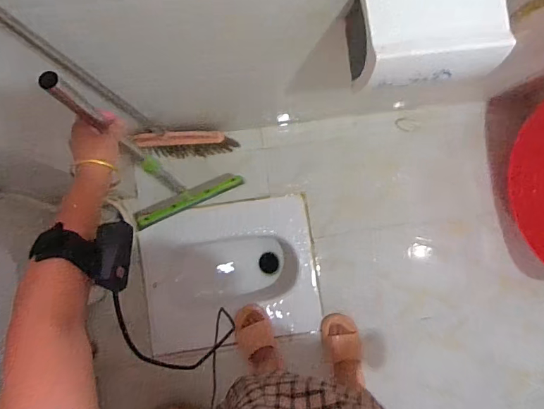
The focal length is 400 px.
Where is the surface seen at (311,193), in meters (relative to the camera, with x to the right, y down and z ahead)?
(0.122, -0.033, 1.238)

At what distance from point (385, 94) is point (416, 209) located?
1.256ft

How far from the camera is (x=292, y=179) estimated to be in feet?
4.018

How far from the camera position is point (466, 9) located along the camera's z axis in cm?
56.2

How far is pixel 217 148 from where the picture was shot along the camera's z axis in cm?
121.6

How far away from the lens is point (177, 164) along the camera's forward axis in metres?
1.163

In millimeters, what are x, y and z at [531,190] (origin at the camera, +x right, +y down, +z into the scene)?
(712, -40, 1106)

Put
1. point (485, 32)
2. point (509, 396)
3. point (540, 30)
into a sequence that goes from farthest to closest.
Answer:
point (509, 396) → point (540, 30) → point (485, 32)

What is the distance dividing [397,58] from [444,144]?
77.7 cm

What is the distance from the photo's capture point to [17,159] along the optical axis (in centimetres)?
62.2

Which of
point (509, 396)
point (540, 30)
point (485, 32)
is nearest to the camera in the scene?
point (485, 32)

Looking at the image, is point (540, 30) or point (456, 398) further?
point (456, 398)

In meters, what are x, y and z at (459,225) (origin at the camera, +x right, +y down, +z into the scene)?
(0.607, 0.067, 1.309)

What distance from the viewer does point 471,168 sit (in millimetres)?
1292

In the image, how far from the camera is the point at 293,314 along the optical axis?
1.194 metres

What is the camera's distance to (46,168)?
0.679 metres

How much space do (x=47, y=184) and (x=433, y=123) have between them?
1096 mm

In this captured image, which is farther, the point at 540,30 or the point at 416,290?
the point at 416,290

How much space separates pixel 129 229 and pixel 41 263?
0.086m

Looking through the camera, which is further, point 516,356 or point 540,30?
point 516,356

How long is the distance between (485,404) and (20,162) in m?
1.364

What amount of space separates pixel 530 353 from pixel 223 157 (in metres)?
1.113

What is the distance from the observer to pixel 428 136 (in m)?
1.285
